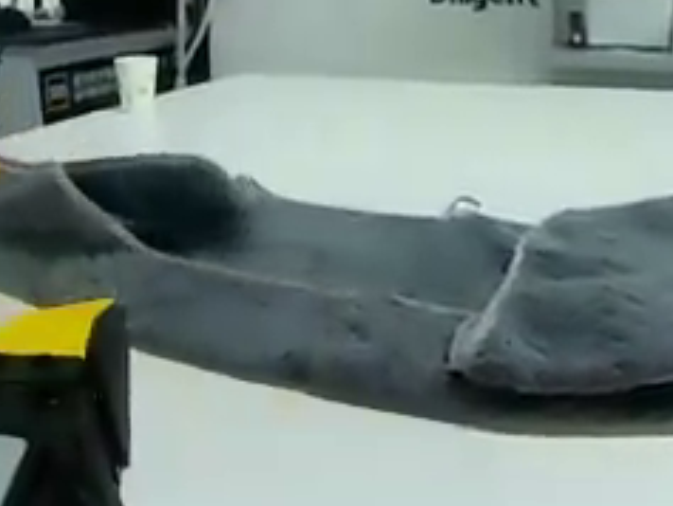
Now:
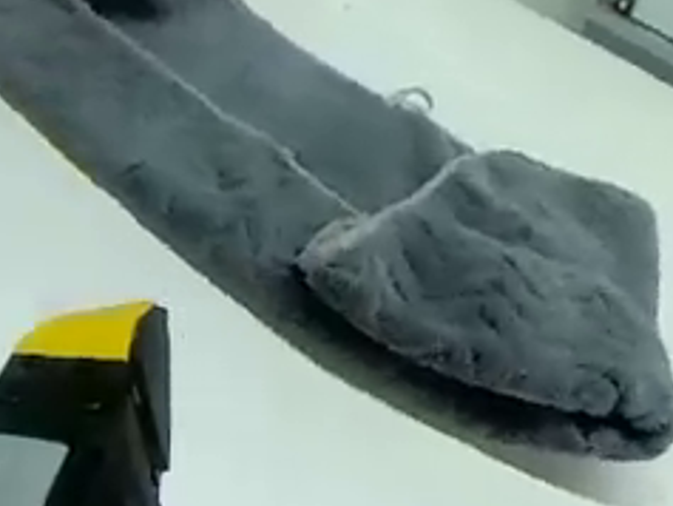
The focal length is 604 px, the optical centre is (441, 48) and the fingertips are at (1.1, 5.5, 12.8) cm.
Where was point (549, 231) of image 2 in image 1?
[624, 254]
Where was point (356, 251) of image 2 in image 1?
[491, 337]
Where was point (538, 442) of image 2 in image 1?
out of view
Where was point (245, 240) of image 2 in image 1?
[403, 369]
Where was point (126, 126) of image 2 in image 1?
[255, 327]
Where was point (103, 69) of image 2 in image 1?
[207, 293]
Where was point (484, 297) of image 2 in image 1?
[601, 323]
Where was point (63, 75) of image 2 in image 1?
[177, 310]
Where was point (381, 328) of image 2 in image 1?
[541, 382]
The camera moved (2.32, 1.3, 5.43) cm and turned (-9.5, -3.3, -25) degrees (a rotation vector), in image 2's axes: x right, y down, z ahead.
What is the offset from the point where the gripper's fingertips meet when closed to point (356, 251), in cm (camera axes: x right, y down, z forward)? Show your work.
In image 1: (491, 337)
Lens distortion: significant, but it mostly cancels in the depth
Corrected for the turn = (491, 337) rotated by (9.5, 3.3, 25) degrees = (422, 227)
Shift in x = 422 - 356 = 66 px
Pixels from centre = 422 - 441 = -19 px
Depth = (focal length × move right - pixels from centre × move ahead) / shift = (604 × 2.32 - (-19) × 5.43) / 66 = (1401.28 - (-103.17)) / 66 = 1504.45 / 66 = 22.8 cm
Right of the camera ≈ -3.4 cm
Down from the camera ≈ 8.0 cm
Offset = (right, down, depth) - fingertips = (-3.4, 8.0, 22.8) - (1.1, 5.5, 12.8) = (-4.5, 2.5, 10.0) cm
Between the fingers? no
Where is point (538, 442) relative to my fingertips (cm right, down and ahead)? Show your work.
In image 1: out of view, so can't triangulate
Estimated depth ≈ 19.2 cm
Right of the camera ≈ 3.7 cm
Down from the camera ≈ 14.9 cm
Offset = (right, down, depth) - fingertips = (3.7, 14.9, 19.2) - (1.1, 5.5, 12.8) = (2.6, 9.4, 6.4) cm
Between the fingers? no
